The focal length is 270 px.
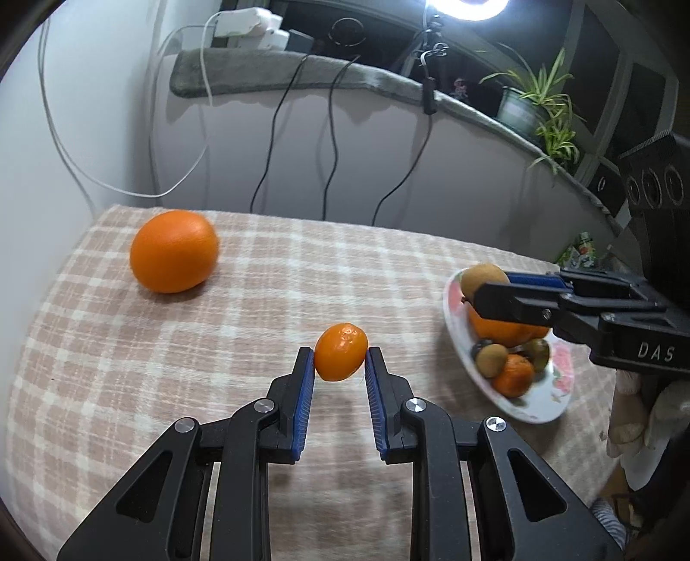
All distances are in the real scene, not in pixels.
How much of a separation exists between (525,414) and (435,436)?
0.529 ft

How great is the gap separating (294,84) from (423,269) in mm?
330

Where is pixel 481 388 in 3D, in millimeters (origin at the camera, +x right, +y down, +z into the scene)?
(100, 72, 159)

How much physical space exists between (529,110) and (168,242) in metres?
0.717

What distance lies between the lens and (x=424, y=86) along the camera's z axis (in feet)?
1.072

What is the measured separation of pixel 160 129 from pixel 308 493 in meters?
0.518

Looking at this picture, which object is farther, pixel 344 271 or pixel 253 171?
pixel 253 171

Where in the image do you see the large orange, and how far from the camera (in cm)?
(174, 250), 16.1 cm

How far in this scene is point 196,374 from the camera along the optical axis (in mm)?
152

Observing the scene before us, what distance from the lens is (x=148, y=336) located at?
0.515 ft

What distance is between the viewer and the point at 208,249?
183 mm

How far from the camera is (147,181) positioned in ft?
1.178

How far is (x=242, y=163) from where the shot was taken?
1.314 ft

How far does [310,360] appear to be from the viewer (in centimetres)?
11.2

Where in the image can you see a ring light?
(468,4)

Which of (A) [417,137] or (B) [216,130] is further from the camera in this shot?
(A) [417,137]

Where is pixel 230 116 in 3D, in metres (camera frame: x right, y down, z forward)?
(-0.175, -0.273, 0.334)

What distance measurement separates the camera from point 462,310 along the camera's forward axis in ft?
0.765

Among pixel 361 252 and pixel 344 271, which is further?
pixel 361 252
